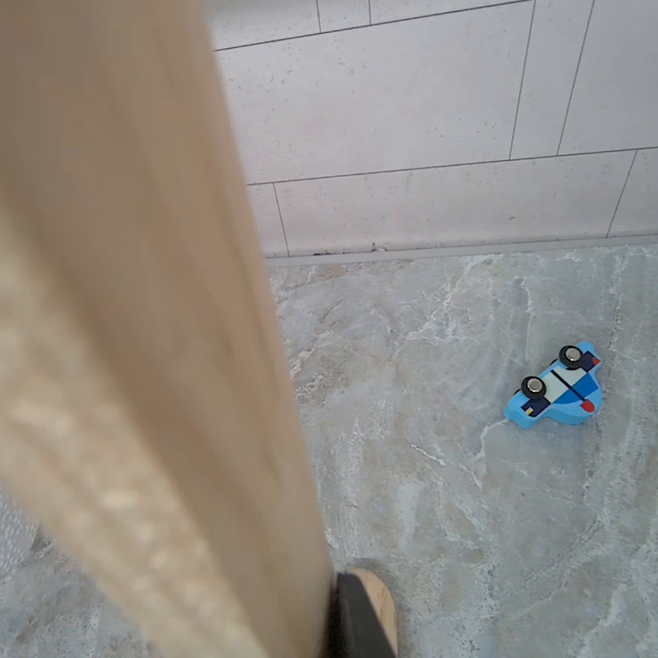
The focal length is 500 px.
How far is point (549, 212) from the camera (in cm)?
47.8
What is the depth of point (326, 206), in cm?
50.5
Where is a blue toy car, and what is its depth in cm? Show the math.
Location: (562, 395)
Endpoints: (521, 426), (600, 363)
Size in pixels = sqrt((600 - 521)**2 + (426 - 363)**2) = 101 px
Actual size ~ 7.6 cm
Distance from the camera = focal length * actual size / size in pixels = 500 * 7.6 / 101 = 37.6 cm
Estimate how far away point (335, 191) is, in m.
0.489
